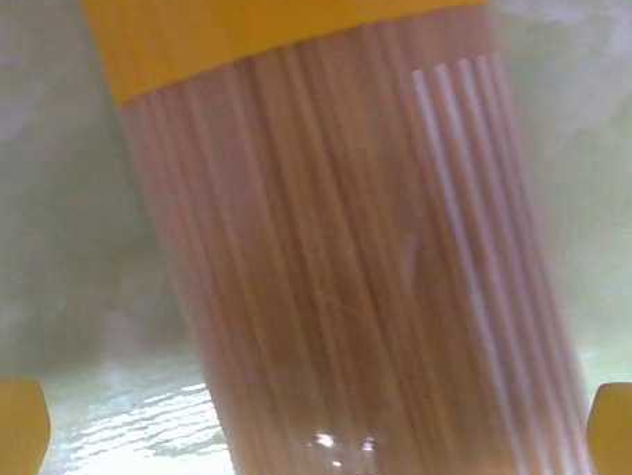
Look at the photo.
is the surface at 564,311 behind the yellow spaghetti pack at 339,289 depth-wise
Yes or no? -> yes
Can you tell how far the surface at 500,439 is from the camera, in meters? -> approx. 0.112 m
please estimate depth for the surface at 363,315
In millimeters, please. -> approx. 108 mm
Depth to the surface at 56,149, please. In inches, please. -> approx. 4.8 in
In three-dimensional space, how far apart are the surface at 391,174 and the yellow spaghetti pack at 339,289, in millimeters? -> approx. 24 mm
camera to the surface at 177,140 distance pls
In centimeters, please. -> approx. 10.6 cm
